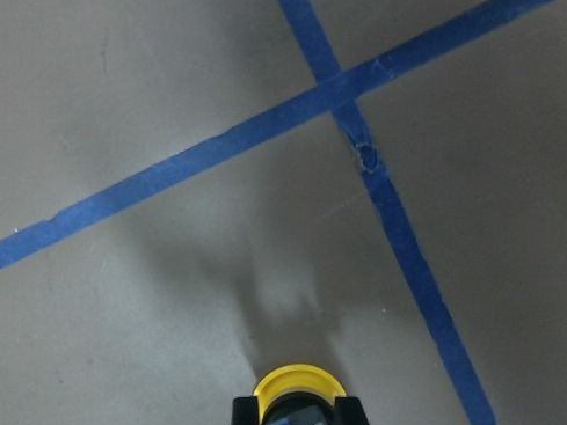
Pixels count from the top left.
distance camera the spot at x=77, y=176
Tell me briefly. It's about 20.2 cm away.
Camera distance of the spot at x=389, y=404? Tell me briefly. About 21.5 cm from the camera.
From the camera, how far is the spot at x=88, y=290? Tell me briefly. About 20.7 cm.
